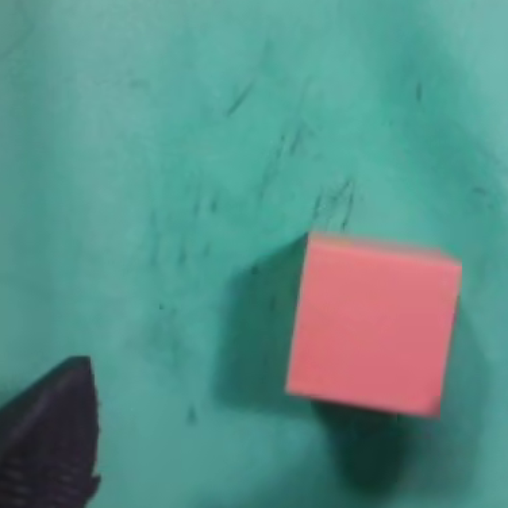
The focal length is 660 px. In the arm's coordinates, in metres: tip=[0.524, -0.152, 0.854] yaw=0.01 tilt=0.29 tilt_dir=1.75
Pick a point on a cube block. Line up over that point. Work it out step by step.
Cube block: at (374, 324)
Going straight down, the gripper lands at: (309, 340)
Offset right in the picture: about 0.013 m
Offset up in the picture: about 0.003 m
Picture right, in the arm's axes = (cos(yaw), sin(yaw)) = (cos(0.01), sin(0.01)) = (1.000, 0.010)
Picture up, in the arm's axes = (-sin(yaw), cos(yaw)) = (-0.010, 1.000)
Move = offset right * picture right + offset up * picture up = 0.013 * (1.000, 0.010) + 0.003 * (-0.010, 1.000) = (0.013, 0.003) m
Goal = tip + move = (0.524, -0.152) + (0.013, 0.003) = (0.537, -0.149) m
Distance to move = sqrt(0.013^2 + 0.003^2) = 0.013 m
Lined up already (within 0.02 m)? 0.013 < 0.02, so yes
